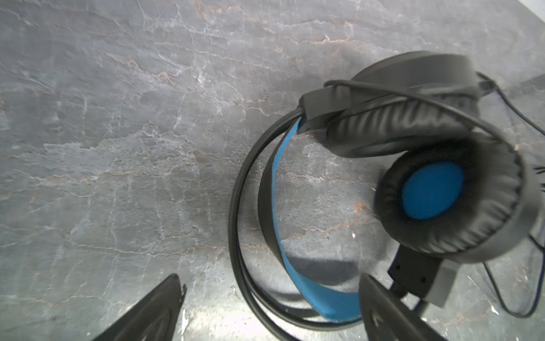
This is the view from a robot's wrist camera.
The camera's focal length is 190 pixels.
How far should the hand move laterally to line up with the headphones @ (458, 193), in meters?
right 0.131 m

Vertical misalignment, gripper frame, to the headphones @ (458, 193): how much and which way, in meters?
up 0.017 m

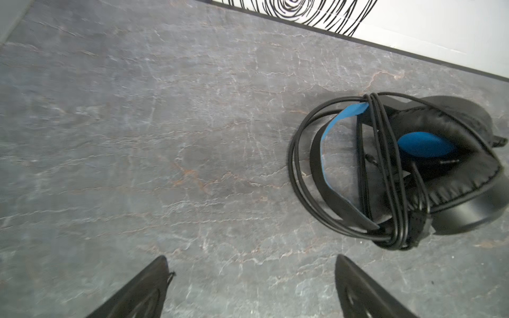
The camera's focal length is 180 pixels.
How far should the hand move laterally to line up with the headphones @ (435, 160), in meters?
right 0.228 m

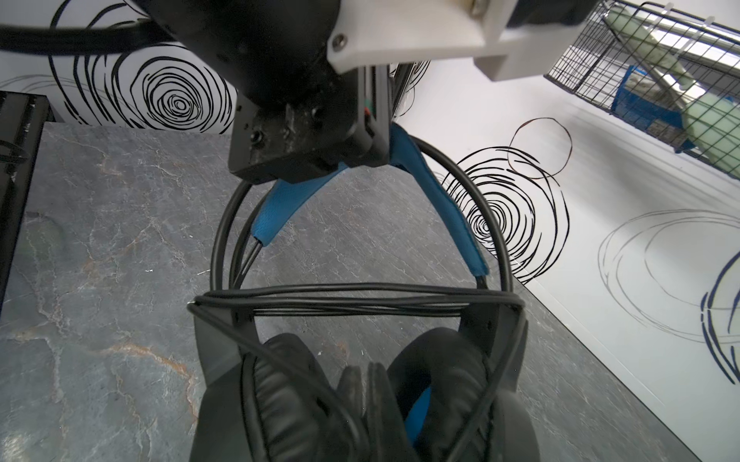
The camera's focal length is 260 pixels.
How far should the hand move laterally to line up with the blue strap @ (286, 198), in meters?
left 0.042 m

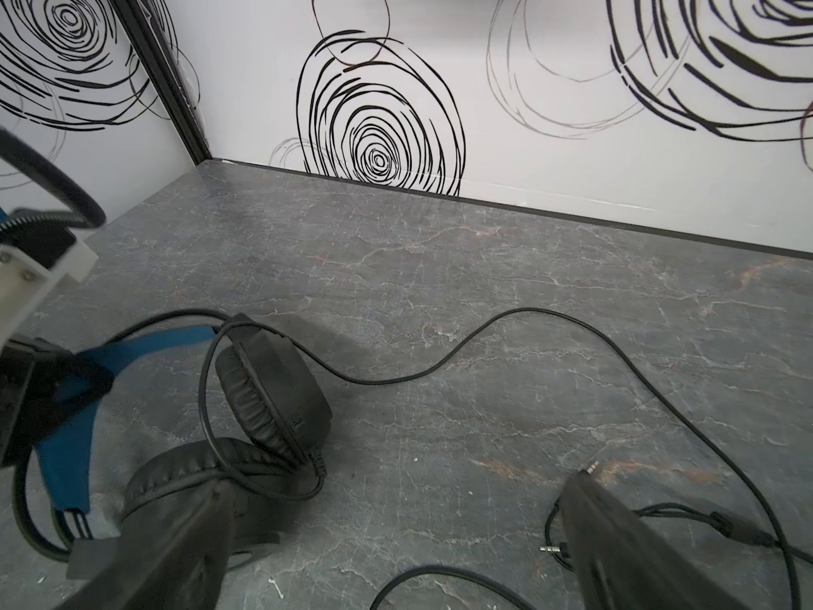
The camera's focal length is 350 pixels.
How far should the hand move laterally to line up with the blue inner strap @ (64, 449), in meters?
left 0.232 m

